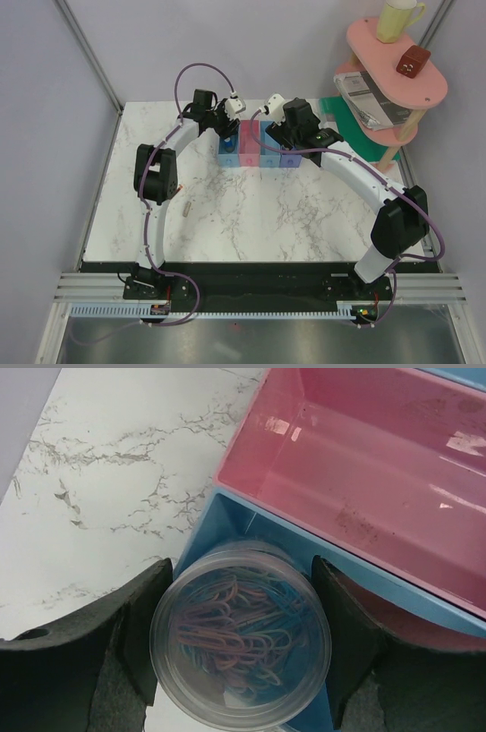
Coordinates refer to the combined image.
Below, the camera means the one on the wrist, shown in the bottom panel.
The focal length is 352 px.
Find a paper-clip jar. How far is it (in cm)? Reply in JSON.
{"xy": [241, 647], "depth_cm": 11.5}
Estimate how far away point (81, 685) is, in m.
0.07
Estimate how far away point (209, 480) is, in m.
0.23
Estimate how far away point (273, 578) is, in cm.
11.6
